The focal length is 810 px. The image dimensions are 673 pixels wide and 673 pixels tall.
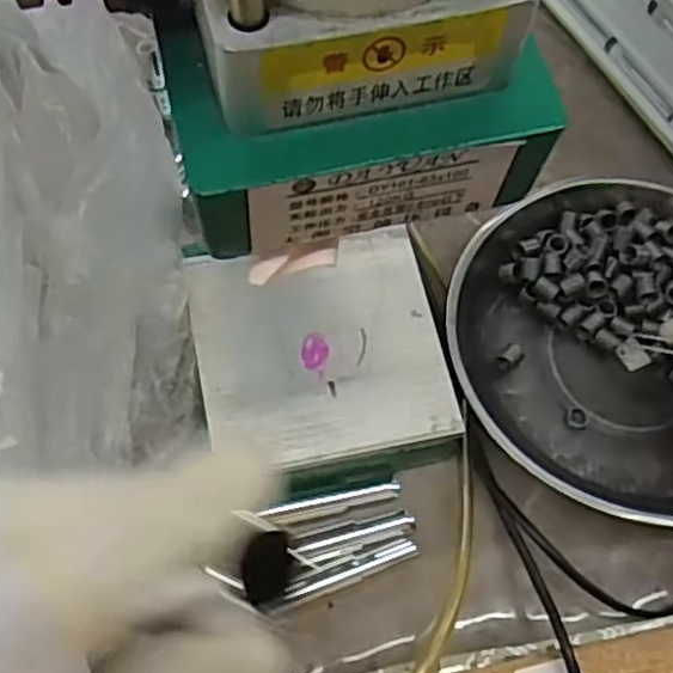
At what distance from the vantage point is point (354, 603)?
1.319 feet

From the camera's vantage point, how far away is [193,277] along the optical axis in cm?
41.7

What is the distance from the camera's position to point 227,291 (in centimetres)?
41.8

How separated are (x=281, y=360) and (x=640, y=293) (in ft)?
0.671

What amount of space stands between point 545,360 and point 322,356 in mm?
136

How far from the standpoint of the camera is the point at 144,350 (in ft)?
1.338

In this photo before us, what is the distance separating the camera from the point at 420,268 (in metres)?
0.435

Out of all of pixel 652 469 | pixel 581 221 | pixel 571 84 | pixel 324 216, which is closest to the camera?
pixel 324 216

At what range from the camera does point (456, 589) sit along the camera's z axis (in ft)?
1.223

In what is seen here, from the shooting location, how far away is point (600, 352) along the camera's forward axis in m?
0.464

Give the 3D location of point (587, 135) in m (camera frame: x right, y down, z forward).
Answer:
(0.163, -0.130, 0.530)

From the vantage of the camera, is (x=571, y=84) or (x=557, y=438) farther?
(x=571, y=84)

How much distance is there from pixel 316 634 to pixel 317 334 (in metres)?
0.147

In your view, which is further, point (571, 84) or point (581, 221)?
point (571, 84)

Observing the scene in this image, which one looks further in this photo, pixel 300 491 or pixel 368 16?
pixel 300 491

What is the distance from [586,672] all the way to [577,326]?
184 millimetres

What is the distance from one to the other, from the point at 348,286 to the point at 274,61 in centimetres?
24.8

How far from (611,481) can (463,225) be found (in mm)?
169

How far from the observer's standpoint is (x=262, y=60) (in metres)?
0.173

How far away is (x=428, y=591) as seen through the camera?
0.406m

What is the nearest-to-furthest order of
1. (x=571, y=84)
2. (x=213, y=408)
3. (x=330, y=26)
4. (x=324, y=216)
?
1. (x=330, y=26)
2. (x=324, y=216)
3. (x=213, y=408)
4. (x=571, y=84)

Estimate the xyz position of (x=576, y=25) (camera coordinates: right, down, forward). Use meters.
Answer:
(0.159, -0.206, 0.543)

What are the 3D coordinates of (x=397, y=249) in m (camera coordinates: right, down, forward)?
(0.032, -0.046, 0.431)
